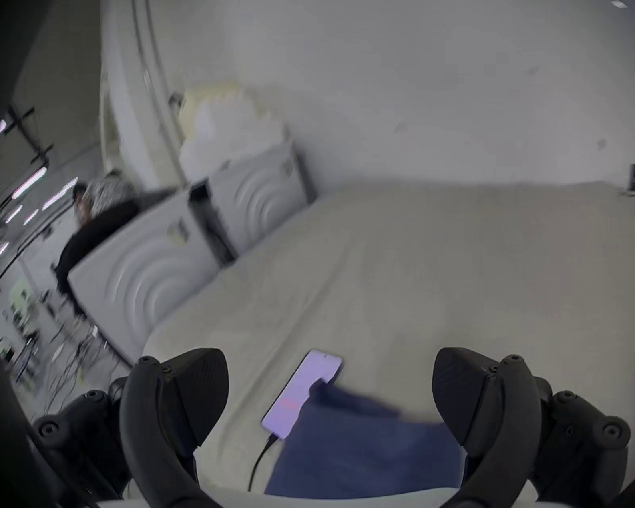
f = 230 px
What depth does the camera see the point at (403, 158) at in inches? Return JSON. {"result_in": 38.3}
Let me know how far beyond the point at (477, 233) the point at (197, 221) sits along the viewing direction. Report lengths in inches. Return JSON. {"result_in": 14.6}
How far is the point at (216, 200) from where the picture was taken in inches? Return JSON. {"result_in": 36.0}
